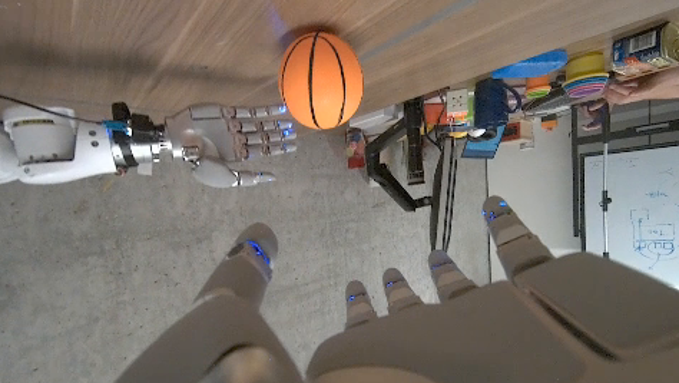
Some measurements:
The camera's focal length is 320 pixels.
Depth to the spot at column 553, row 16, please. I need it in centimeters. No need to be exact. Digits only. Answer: 46
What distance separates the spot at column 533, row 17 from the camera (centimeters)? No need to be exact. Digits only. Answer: 46
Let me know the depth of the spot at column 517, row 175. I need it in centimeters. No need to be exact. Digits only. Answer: 223
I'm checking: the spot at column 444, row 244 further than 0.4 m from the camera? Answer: yes
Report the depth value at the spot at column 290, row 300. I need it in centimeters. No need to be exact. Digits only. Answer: 119
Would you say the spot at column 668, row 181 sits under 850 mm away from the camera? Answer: no
